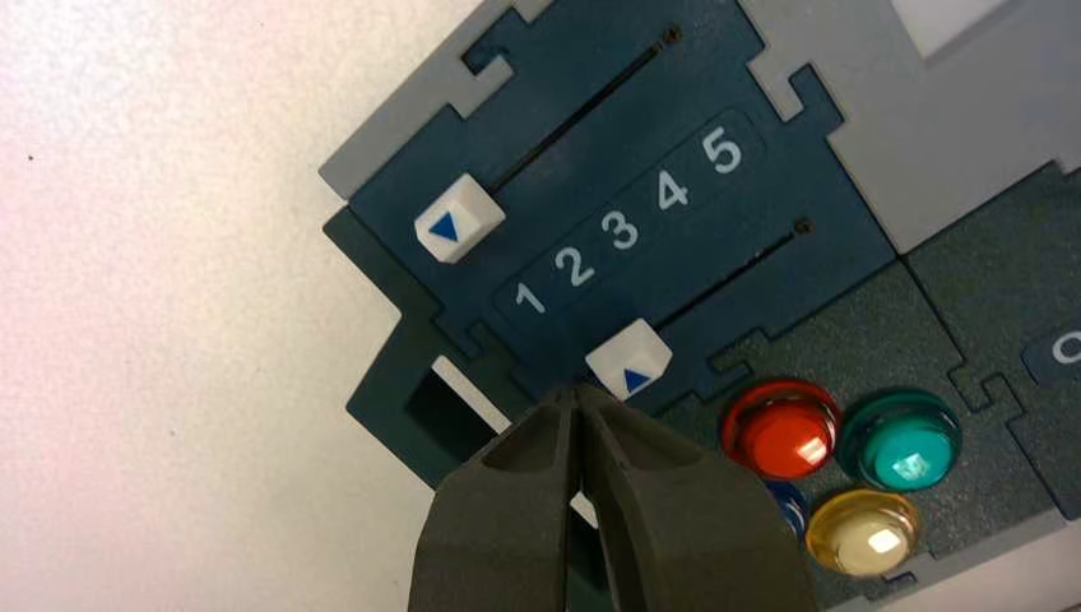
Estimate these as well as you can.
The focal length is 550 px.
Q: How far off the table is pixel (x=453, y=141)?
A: about 8.8 cm
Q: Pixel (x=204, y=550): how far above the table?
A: about 0.0 cm
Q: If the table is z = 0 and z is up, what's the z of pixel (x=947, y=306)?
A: about 8.9 cm
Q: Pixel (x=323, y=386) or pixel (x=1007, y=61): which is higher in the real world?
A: pixel (x=1007, y=61)
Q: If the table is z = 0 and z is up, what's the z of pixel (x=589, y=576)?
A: about 8.8 cm
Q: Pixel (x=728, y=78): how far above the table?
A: about 8.8 cm
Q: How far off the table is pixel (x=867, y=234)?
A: about 8.8 cm
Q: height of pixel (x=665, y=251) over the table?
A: about 8.8 cm
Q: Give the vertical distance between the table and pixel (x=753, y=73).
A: about 8.8 cm
